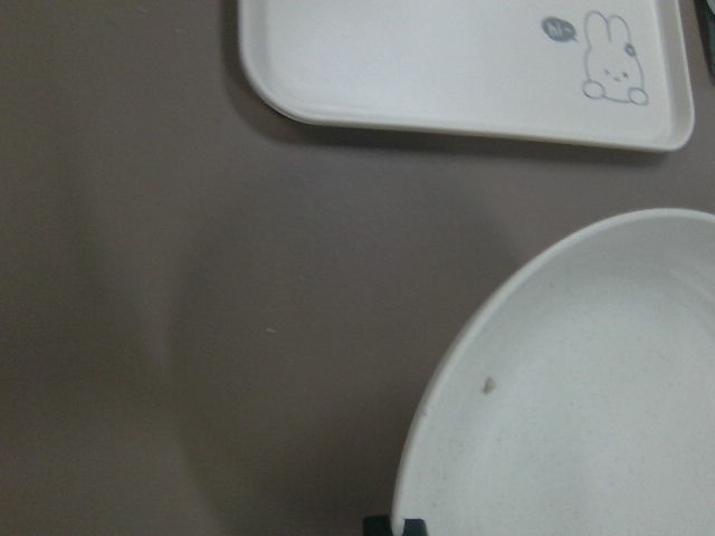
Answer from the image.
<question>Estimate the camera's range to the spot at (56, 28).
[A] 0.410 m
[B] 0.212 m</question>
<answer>B</answer>
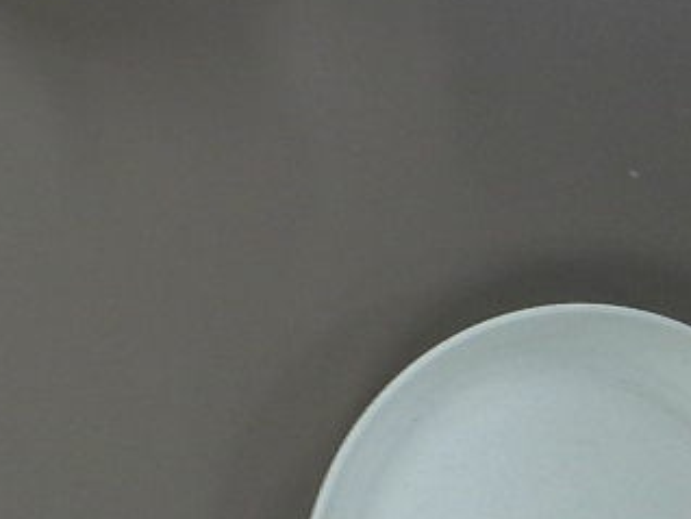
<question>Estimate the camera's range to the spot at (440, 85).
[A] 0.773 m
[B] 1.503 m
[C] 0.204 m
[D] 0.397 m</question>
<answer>D</answer>
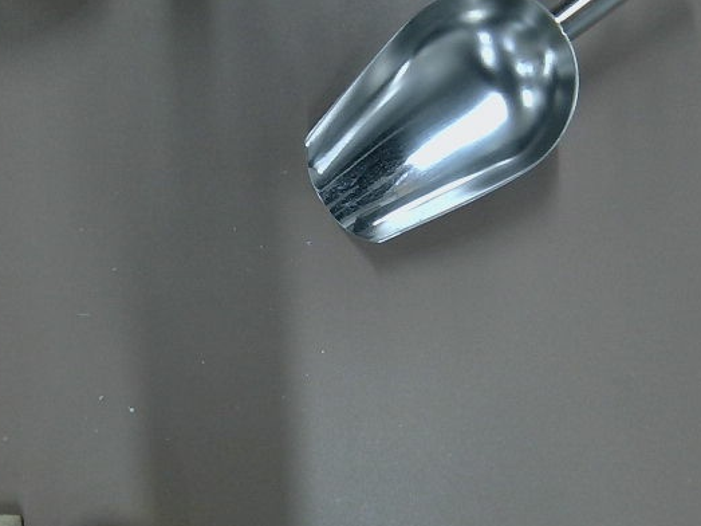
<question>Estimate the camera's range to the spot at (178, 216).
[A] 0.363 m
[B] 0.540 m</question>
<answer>A</answer>
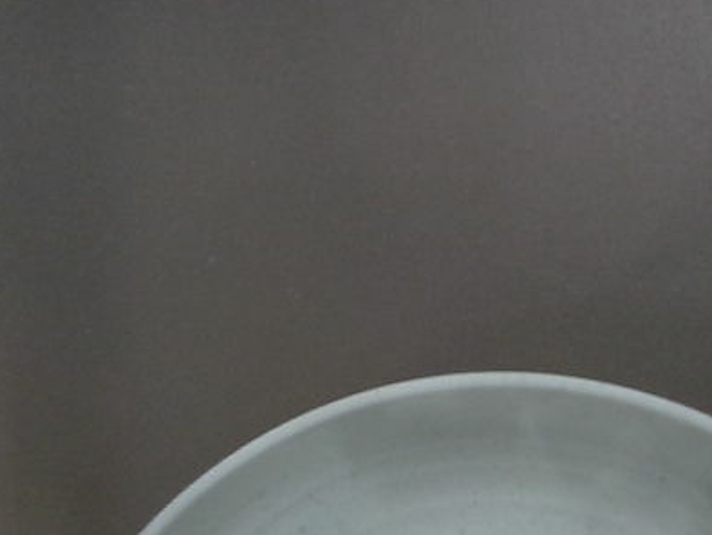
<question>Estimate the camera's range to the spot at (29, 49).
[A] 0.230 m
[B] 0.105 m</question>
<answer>A</answer>
